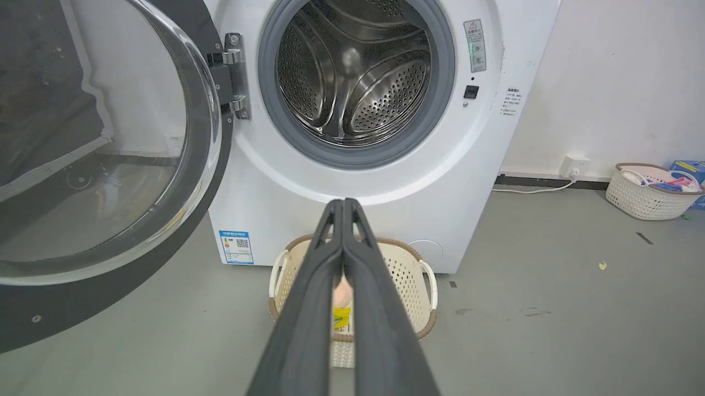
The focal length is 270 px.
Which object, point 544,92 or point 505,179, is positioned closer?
point 544,92

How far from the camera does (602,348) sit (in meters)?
0.568

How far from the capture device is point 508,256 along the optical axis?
80.7cm

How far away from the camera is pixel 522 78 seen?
0.438m

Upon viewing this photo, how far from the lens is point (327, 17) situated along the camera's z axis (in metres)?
0.671

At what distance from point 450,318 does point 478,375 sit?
12.8 centimetres

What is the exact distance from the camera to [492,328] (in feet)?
1.989

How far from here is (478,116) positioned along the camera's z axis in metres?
0.491

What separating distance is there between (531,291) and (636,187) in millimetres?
748

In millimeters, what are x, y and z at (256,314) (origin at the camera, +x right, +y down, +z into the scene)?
(-206, 276, 603)

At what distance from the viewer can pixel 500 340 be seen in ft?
1.920

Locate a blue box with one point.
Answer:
(688, 167)

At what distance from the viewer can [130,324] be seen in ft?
1.856

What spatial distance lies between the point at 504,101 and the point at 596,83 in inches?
33.16

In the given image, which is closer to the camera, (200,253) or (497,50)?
(497,50)

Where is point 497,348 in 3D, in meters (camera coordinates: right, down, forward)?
(0.322, 0.340, 0.566)

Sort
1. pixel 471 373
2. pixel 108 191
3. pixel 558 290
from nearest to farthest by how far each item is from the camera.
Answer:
pixel 108 191 < pixel 471 373 < pixel 558 290

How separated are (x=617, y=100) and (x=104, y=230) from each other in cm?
153.8
